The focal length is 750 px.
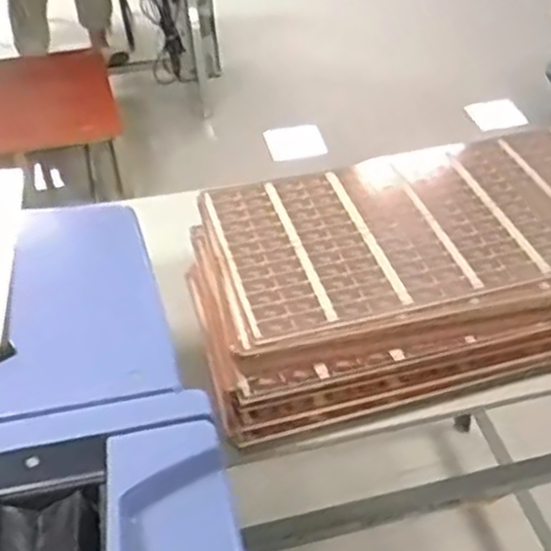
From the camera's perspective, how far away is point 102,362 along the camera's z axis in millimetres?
599

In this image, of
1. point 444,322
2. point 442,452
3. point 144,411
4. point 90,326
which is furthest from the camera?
point 442,452

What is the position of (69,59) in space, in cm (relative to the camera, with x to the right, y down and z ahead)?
(-62.8, -66.0, 241.5)

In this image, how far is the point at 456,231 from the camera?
34.57 inches

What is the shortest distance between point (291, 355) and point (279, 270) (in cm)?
11.6

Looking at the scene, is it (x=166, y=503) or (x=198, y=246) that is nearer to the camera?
(x=166, y=503)

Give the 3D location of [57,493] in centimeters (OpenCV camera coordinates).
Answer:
(-14.8, 14.9, 51.4)

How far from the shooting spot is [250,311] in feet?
2.595

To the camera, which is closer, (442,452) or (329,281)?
(329,281)

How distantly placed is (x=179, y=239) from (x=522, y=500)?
2.522 feet

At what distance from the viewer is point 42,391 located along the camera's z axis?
0.579m

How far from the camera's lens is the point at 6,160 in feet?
7.275

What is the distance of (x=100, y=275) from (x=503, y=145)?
0.612 m

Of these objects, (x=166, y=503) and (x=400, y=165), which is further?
(x=400, y=165)

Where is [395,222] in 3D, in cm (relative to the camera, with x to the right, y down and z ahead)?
(14.6, -6.4, 90.2)

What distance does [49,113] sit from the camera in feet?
8.037

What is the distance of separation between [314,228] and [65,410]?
1.392ft

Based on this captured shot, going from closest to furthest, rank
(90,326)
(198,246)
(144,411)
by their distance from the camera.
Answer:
(144,411) → (90,326) → (198,246)

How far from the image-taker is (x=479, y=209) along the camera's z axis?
0.911m

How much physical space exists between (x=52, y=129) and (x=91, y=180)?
0.636ft

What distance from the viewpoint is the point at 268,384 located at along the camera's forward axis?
0.770 m

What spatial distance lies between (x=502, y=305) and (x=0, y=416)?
516 mm

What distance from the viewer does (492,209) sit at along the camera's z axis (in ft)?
2.995
